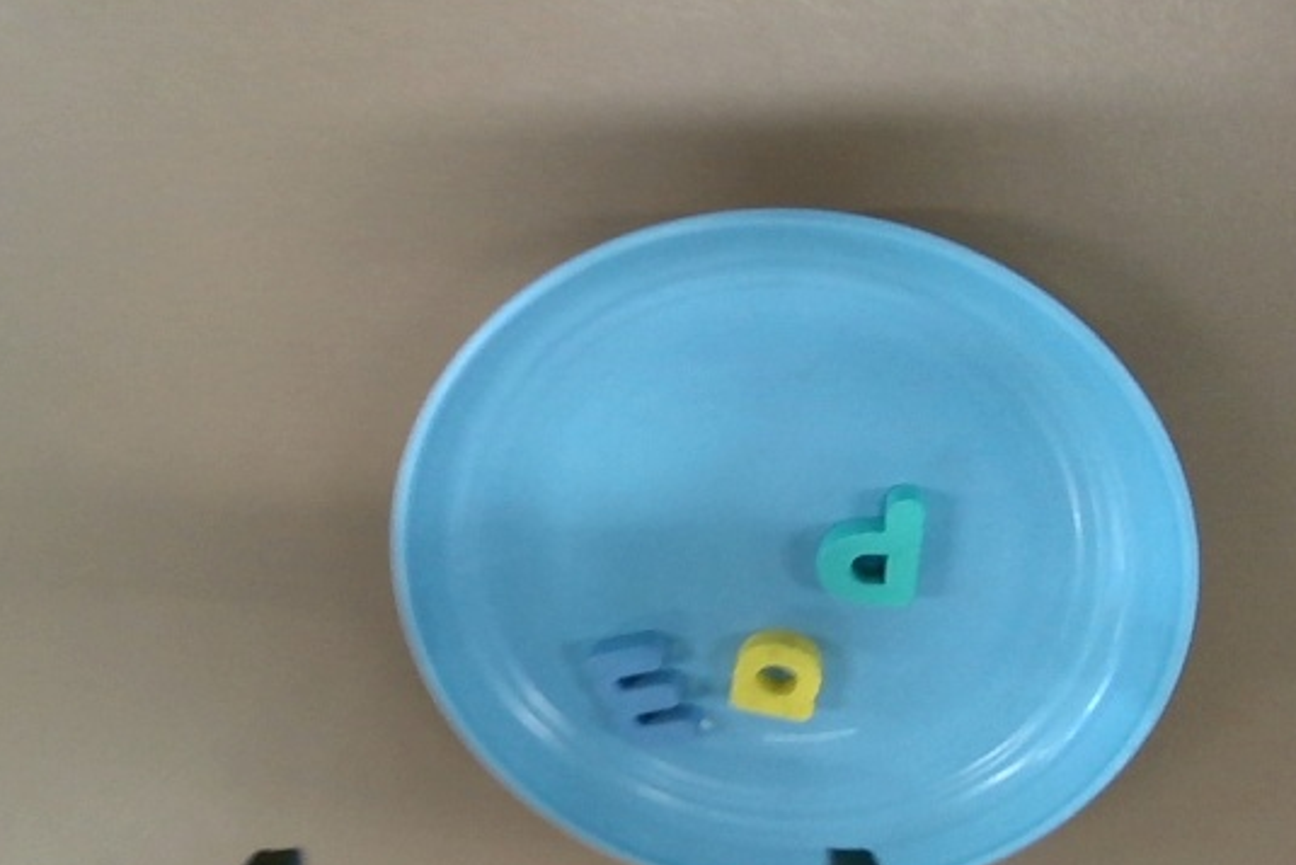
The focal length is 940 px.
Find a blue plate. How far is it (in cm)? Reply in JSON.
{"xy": [575, 413], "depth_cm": 23.8}
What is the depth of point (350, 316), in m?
0.245
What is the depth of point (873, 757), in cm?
26.9
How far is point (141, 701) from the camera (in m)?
0.321
